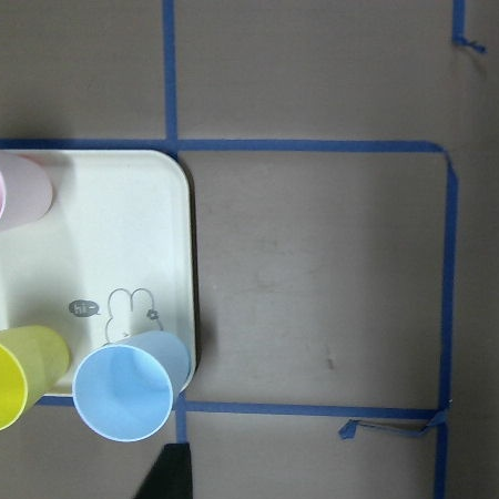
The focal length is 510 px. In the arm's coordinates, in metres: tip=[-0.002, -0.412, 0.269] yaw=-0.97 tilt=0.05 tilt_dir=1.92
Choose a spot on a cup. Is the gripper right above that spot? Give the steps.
Cup: at (1, 393)
Spot straight below the gripper: (345, 299)
Offset right in the picture: about -0.294 m
Offset up in the picture: about -0.069 m
Picture right, in the arm's axes = (cos(yaw), sin(yaw)) = (cos(-0.97), sin(-0.97)) = (0.565, -0.825)
Picture up, in the arm's axes = (-sin(yaw), cos(yaw)) = (0.825, 0.565)
Move = offset right * picture right + offset up * picture up = -0.294 * (0.565, -0.825) + (-0.069) * (0.825, 0.565) = (-0.223, 0.204) m
Goal = tip + move = (-0.002, -0.412) + (-0.223, 0.204) = (-0.225, -0.208) m
Distance to move = sqrt((-0.223)^2 + 0.204^2) = 0.302 m
Lined up (within 0.02 m)? 0.302 >= 0.02, so no
